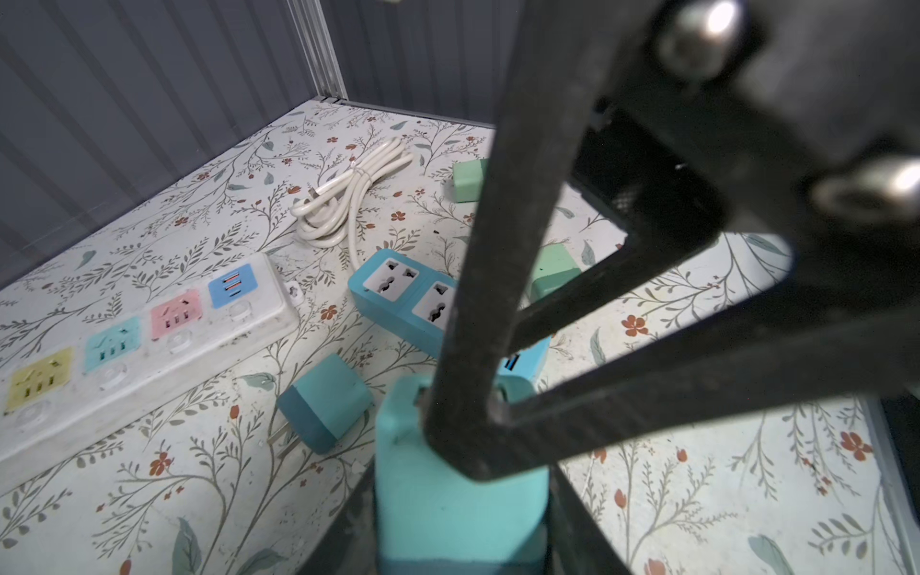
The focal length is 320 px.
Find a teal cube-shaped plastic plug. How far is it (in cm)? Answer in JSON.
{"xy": [327, 400], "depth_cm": 20.3}
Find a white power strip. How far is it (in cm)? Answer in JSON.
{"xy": [78, 394], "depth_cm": 21.2}
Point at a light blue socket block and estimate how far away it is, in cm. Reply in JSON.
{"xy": [113, 342], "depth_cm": 23.6}
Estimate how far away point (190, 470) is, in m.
0.207
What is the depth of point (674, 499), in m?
0.181
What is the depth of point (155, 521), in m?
0.191
